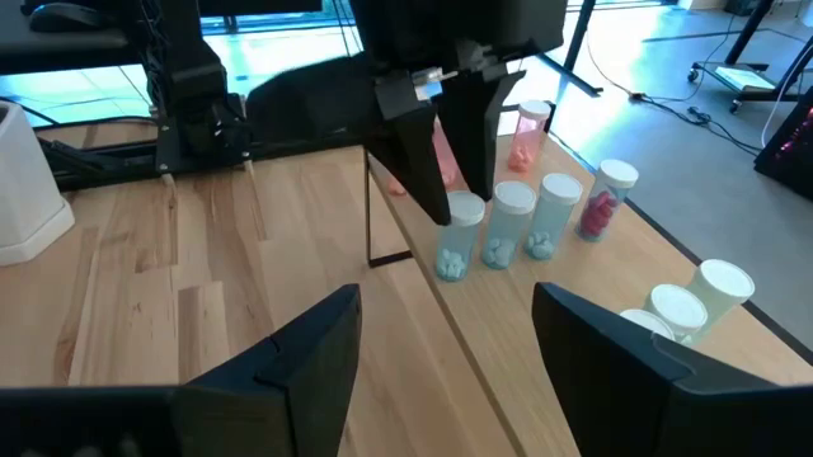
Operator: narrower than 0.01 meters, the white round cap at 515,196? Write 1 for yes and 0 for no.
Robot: 0
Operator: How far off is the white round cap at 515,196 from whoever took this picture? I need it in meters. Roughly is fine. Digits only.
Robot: 0.26
